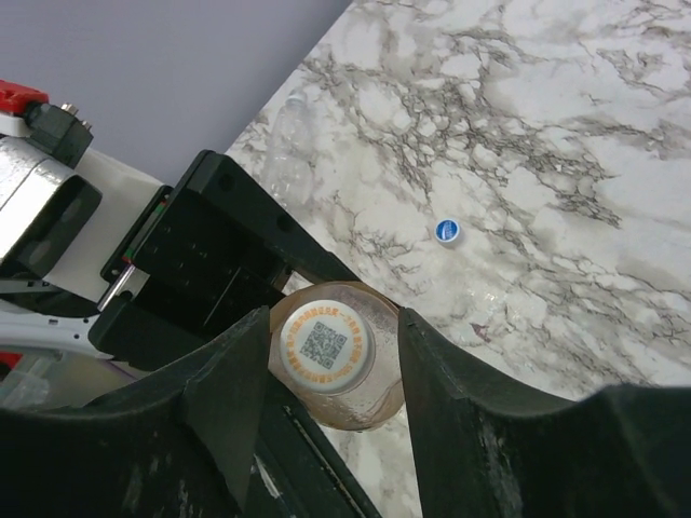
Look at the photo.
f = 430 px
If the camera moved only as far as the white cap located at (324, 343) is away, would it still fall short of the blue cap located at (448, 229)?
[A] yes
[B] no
A
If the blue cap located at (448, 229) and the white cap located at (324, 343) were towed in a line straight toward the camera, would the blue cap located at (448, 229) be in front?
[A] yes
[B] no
B
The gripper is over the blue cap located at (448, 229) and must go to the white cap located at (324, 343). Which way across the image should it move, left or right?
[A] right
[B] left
B
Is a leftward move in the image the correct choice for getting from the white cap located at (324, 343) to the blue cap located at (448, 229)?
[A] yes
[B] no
B
